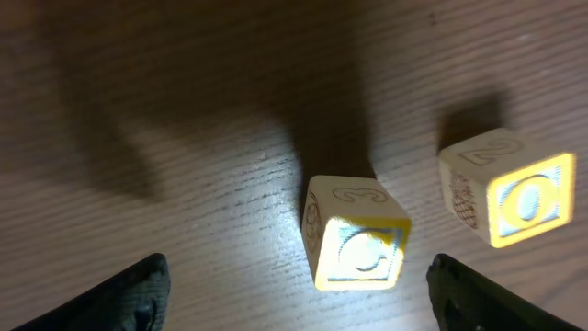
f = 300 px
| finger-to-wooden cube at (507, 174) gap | 76 millimeters |
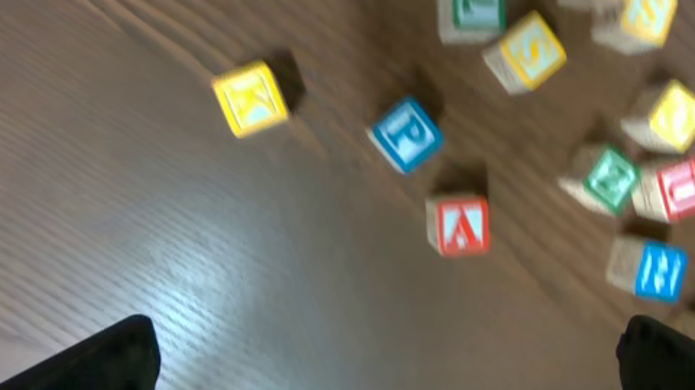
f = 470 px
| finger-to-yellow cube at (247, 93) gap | 183 millimeters |
